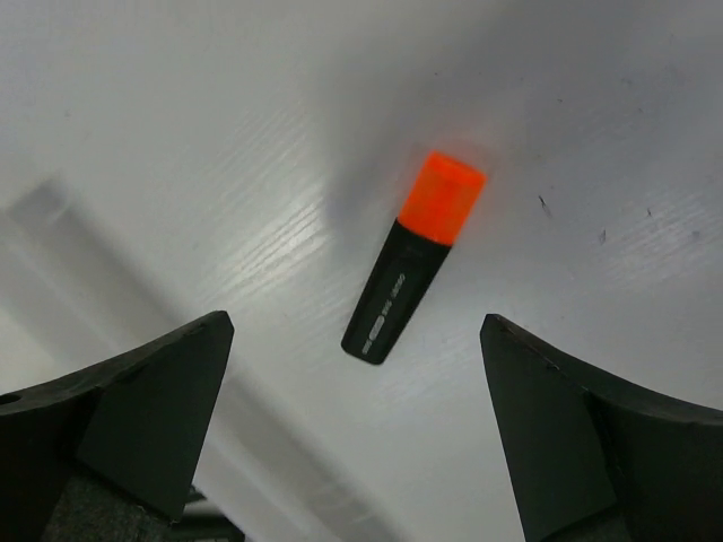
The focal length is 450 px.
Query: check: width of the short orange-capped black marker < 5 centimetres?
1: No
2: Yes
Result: 2
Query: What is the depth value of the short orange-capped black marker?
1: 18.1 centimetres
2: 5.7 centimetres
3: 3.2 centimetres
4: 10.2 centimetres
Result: 1
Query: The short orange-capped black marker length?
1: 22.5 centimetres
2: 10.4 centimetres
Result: 2
